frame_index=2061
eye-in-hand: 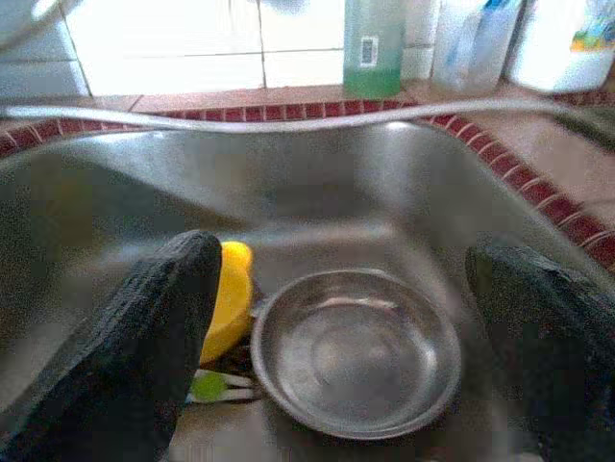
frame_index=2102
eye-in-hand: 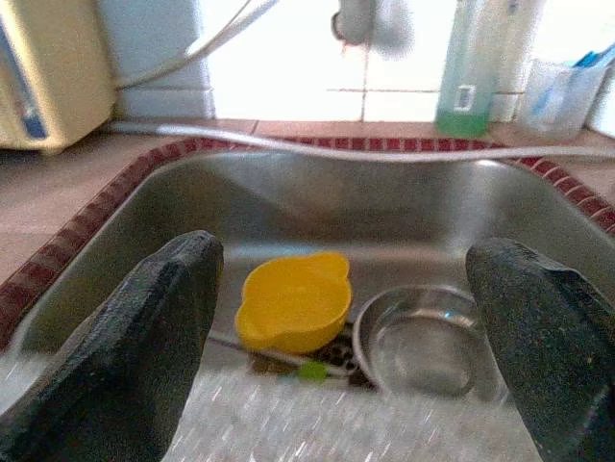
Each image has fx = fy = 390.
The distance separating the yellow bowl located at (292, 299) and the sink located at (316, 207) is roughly 5 inches.
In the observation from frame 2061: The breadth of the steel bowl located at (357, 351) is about 6 inches.
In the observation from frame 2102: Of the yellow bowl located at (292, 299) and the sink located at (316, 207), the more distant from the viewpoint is the sink.
